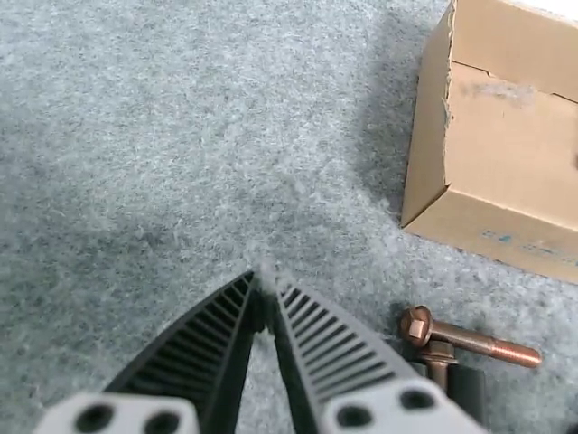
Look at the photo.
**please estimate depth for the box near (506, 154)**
265 mm.

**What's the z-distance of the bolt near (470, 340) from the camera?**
199 mm.

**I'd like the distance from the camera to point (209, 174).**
224 mm.

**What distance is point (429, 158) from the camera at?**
215 mm.

